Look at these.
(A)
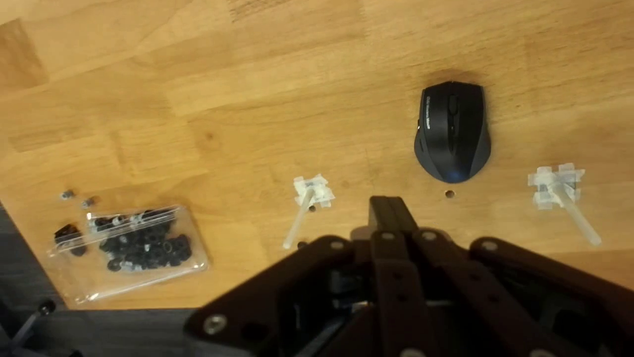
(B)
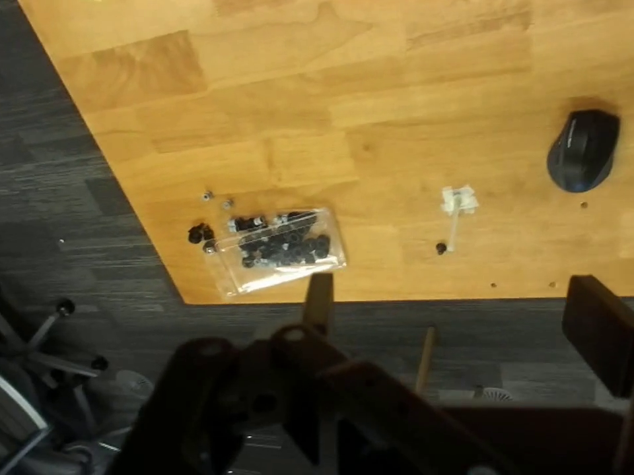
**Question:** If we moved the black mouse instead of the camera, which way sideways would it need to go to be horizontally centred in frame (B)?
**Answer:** Left.

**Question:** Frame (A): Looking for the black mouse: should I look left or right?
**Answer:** Right.

